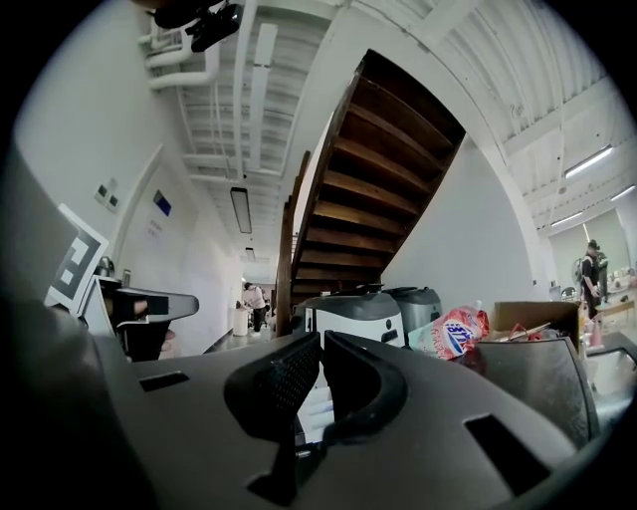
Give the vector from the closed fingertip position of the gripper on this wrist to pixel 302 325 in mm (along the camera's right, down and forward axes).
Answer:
(-108, 394, 807)

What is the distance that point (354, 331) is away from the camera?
647 mm

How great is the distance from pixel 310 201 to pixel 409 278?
4.850 ft

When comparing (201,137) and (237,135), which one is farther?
(201,137)

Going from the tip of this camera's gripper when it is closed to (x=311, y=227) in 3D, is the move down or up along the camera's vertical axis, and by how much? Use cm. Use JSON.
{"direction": "up", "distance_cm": 33.2}

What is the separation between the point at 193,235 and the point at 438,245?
310.8cm

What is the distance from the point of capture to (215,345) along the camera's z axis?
2.707m

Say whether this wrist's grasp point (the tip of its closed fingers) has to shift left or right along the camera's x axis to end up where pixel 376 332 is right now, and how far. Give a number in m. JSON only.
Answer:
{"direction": "right", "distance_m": 0.283}

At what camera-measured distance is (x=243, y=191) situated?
1711 mm

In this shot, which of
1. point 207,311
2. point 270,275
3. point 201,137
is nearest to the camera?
point 201,137

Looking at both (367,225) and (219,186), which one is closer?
(367,225)

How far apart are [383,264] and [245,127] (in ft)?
7.823

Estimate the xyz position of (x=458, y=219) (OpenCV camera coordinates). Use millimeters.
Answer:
(1391, -358, 1190)

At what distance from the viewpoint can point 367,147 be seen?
113.0 centimetres

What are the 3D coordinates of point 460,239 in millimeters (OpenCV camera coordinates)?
(1379, -154, 1172)

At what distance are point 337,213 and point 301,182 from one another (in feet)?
1.917

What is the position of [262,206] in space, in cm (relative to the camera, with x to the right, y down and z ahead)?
(-106.8, -89.7, 263.0)

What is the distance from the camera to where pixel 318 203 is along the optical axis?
133.9 cm

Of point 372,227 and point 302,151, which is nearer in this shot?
point 302,151

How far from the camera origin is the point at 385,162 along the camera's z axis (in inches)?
46.31

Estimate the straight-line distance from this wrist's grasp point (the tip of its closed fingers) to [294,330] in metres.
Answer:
1.047

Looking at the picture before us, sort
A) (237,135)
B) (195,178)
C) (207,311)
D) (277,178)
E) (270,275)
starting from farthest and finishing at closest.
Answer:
1. (270,275)
2. (207,311)
3. (277,178)
4. (195,178)
5. (237,135)

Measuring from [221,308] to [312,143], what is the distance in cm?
396.6

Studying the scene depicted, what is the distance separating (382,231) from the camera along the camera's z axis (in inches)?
67.72

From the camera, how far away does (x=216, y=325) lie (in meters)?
2.909

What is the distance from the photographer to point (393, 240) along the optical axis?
1.890 meters

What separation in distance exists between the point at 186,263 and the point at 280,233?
6.778 ft
